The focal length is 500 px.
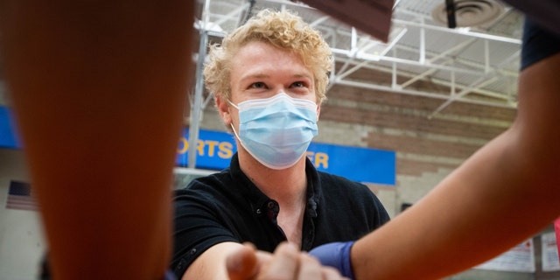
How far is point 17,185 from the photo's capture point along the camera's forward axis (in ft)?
22.2

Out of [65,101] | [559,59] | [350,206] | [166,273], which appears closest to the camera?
[65,101]

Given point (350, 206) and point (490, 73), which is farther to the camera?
point (490, 73)

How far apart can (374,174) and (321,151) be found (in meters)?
0.79

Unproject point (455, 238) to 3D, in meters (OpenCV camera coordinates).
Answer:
(0.23, 0.13, 0.66)

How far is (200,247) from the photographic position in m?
1.00

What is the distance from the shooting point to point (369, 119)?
341 inches

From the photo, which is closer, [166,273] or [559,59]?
[166,273]

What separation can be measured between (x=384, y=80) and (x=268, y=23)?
25.5 ft

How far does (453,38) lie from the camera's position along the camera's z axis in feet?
25.1

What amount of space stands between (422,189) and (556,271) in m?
2.51

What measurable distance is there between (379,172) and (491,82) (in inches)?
128

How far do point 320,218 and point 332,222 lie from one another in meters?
0.04

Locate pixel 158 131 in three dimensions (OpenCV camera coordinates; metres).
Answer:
(-0.09, -0.01, 0.39)

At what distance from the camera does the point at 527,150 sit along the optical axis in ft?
2.07

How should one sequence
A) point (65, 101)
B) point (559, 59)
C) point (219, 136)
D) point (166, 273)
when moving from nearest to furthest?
point (65, 101) < point (166, 273) < point (559, 59) < point (219, 136)

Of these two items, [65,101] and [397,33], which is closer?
[65,101]

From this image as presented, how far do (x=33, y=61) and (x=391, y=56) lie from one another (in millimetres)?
8469

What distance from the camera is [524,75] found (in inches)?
25.0

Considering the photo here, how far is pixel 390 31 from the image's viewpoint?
50 cm

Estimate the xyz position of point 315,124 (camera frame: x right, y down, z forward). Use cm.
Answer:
(11, -5, 158)

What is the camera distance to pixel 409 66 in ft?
28.7

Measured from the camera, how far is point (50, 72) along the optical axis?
0.35m
